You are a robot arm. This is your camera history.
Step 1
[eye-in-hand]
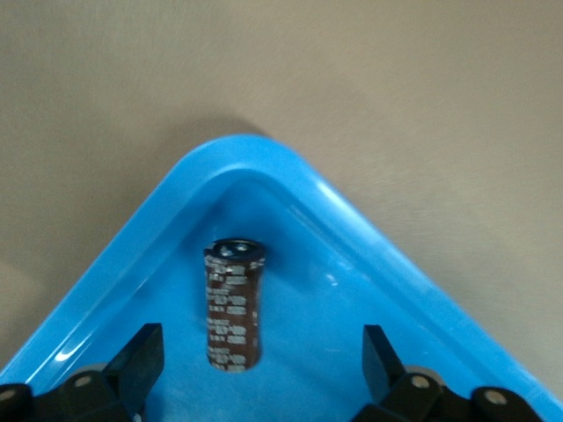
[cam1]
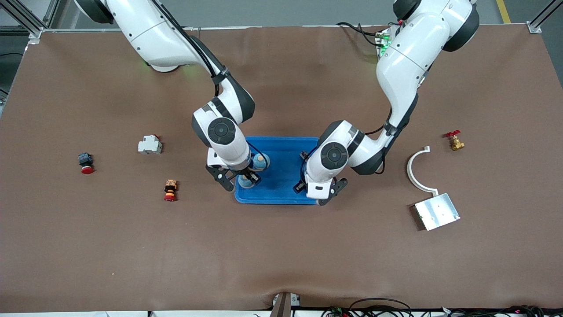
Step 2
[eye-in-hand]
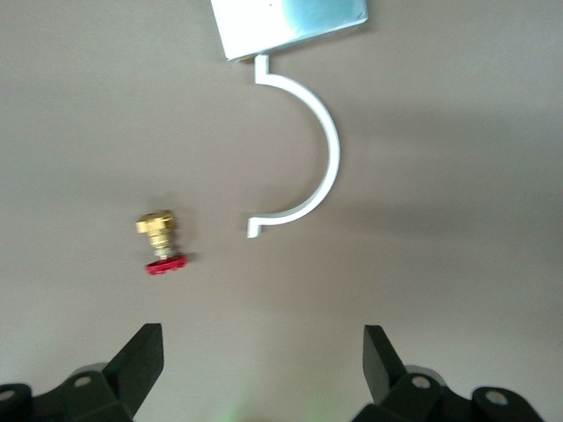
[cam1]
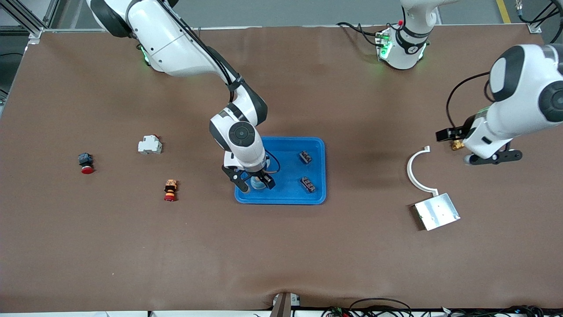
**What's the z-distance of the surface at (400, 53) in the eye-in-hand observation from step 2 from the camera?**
Depth: 0.337 m.

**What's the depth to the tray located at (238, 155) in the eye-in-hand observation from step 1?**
0.137 m or so.

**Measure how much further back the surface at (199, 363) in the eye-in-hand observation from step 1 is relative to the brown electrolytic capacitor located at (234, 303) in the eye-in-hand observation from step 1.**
0.041 m behind.

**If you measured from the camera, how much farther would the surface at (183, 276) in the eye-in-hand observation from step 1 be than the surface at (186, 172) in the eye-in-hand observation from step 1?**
About 0.045 m.

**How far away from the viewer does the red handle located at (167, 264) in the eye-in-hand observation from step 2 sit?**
That's 0.415 m.

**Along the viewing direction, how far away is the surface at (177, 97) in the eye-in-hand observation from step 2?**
About 0.375 m from the camera.

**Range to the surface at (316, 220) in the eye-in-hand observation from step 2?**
Roughly 0.414 m from the viewpoint.

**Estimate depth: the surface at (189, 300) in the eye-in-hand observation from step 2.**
0.477 m or so.

